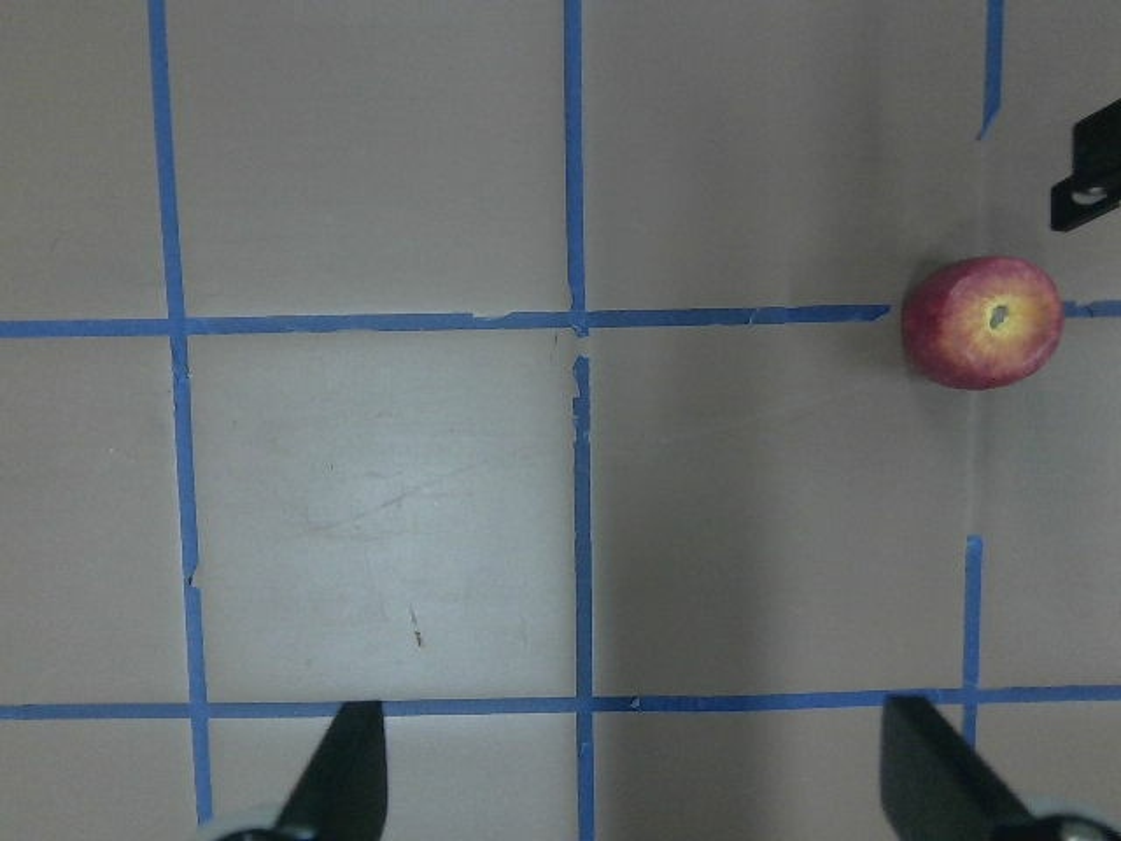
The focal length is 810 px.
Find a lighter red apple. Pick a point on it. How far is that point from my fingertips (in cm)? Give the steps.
Where the fingertips would meet: pixel (628, 715), depth: about 16.0 cm
Lighter red apple: pixel (983, 319), depth: about 42.2 cm
Forward = object depth - fingertip depth = 42.2 - 16.0 = 26.2 cm
Right of the fingertips: about 20.5 cm
Down from the fingertips: about -11.2 cm
Distance = sqrt(forward^2 + right^2 + down^2) = sqrt(26.2^2 + 20.5^2 + (-11.2)^2) = 35.1 cm
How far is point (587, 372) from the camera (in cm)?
48.9
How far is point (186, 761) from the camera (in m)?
0.51
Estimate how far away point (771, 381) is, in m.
0.49
